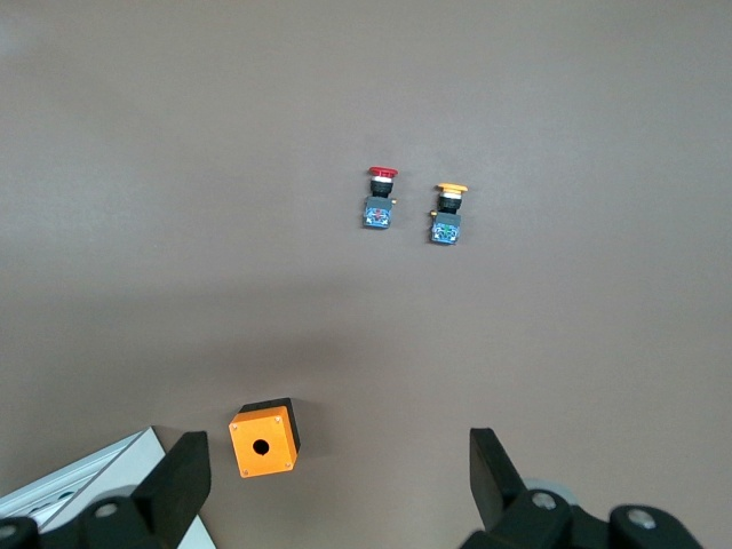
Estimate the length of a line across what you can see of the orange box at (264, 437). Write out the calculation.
Physical size ≈ 9.6 cm
Edges: (258, 402), (271, 472)
Size in pixels = √((271 − 258)² + (472 − 402)²) = 71 px
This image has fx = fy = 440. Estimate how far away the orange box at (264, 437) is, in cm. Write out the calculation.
Distance = focal length × physical size ÷ size in pixels = 440 × 9.6 ÷ 71 = 59.5 cm
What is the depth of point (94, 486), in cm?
50.0
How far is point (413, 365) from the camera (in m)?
0.628
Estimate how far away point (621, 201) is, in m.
0.594
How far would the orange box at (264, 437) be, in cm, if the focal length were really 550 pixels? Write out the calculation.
Distance = focal length × physical size ÷ size in pixels = 550 × 9.6 ÷ 71 = 74.4 cm
